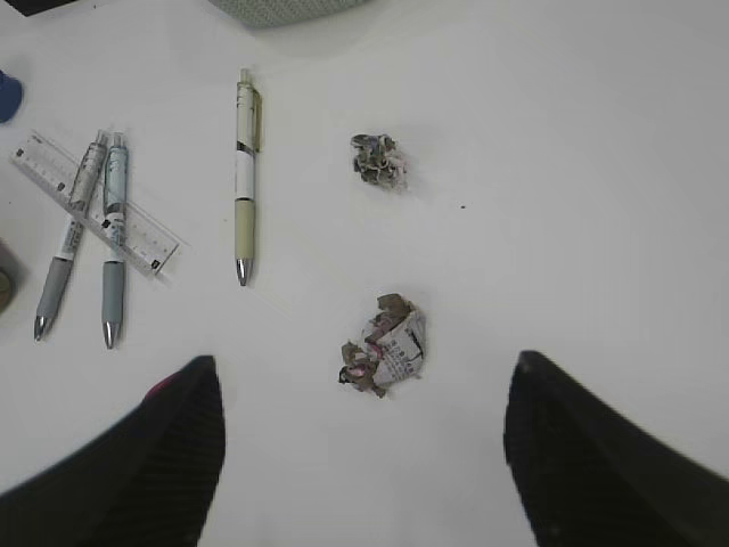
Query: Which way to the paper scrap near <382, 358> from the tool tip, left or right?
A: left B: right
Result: B
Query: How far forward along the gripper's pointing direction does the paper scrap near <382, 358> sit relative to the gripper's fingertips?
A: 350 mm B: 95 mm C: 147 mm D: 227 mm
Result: C
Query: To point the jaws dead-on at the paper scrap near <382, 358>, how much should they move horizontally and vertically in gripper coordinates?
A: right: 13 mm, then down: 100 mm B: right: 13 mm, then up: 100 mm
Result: A
